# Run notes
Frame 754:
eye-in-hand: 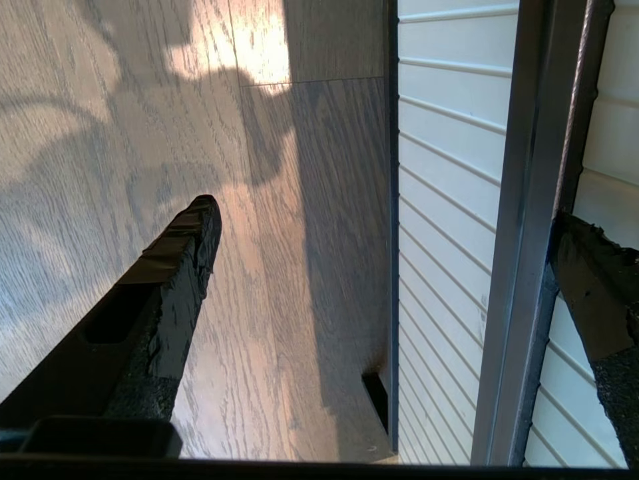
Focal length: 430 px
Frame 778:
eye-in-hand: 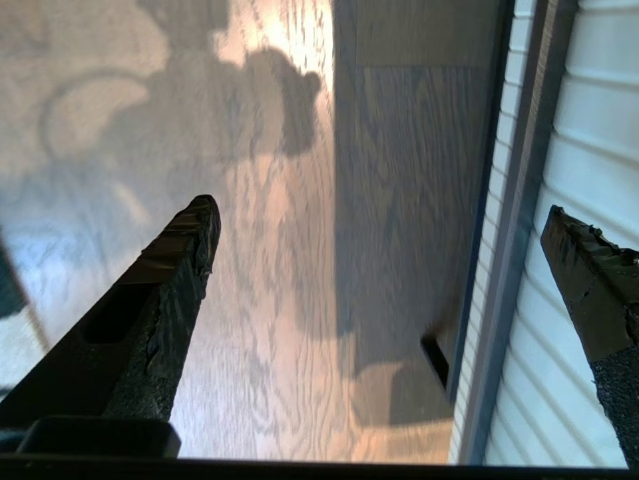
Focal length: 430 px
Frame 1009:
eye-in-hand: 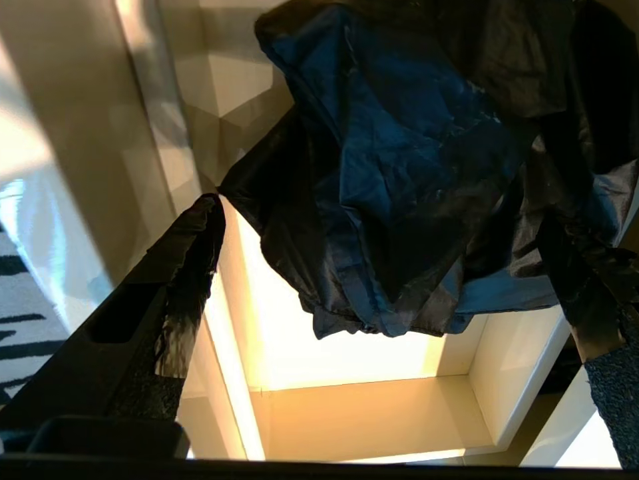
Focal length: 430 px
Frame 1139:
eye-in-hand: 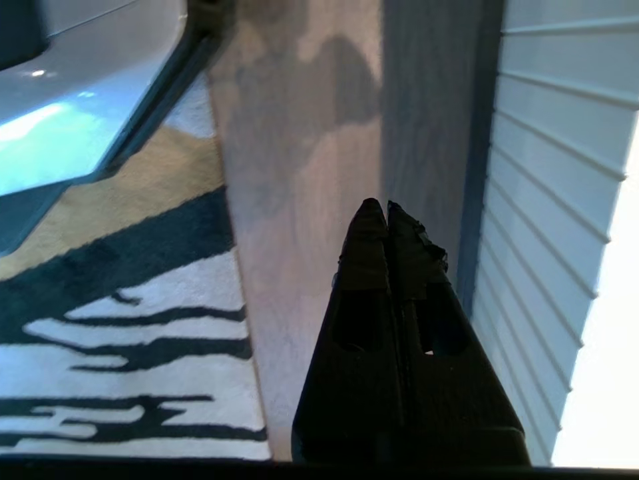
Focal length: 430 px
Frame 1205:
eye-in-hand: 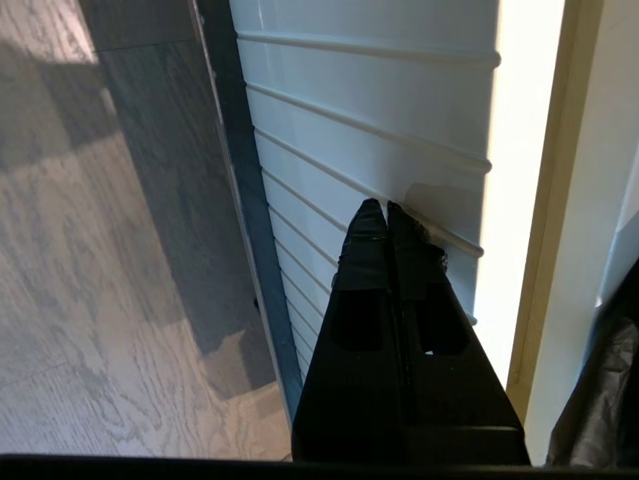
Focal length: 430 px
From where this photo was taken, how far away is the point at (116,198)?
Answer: Approx. 45.5 cm.
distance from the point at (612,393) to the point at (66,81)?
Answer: Approx. 45.7 cm.
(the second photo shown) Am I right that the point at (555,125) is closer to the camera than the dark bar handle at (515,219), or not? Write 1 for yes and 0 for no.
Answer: 1
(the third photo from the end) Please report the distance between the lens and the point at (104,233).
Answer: Approx. 11.8 cm.
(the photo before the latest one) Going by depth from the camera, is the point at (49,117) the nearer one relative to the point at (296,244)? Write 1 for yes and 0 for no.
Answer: 1
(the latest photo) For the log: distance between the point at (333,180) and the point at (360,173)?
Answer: Approx. 2.3 cm.
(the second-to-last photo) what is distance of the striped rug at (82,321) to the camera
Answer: Approx. 68.9 cm.
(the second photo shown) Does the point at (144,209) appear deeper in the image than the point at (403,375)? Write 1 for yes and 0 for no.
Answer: 0
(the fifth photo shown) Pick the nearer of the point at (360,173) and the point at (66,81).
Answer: The point at (360,173).
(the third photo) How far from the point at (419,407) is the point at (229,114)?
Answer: Approx. 28.0 cm.
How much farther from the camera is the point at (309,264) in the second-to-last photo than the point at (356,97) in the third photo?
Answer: 49.9 cm.
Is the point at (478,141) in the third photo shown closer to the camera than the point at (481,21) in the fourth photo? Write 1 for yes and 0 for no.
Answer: 1
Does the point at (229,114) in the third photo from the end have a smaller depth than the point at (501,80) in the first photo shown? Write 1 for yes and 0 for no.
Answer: 0
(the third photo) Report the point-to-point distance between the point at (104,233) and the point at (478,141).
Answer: Approx. 10.6 cm.
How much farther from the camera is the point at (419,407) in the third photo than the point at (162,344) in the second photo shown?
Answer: 27.1 cm.
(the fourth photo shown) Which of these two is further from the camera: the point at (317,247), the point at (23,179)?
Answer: The point at (317,247).
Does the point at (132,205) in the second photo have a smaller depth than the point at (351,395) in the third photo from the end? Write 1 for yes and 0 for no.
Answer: 0
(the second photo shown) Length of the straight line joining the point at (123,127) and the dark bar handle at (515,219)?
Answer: Approx. 34.1 cm.
